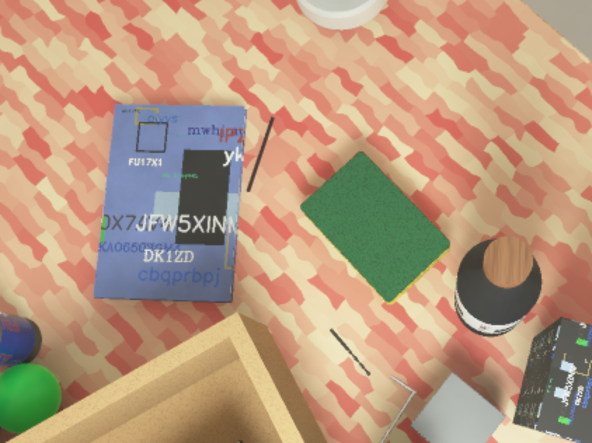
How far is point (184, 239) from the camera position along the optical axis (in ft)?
2.72

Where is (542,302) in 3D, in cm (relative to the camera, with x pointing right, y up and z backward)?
(20.9, -6.9, -78.1)

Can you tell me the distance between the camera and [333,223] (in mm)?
792

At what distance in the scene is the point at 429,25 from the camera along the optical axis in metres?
0.84

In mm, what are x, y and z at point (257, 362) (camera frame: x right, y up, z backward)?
(-27, -102, -688)

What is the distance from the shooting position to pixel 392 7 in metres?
0.85

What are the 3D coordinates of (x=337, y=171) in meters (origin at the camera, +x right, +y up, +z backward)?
(0.036, 0.043, -0.801)

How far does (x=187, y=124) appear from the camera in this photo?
849 mm

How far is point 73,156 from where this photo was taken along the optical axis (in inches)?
34.29

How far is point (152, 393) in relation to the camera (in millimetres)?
746

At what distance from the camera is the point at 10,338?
0.78 meters

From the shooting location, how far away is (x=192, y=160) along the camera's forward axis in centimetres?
84.1
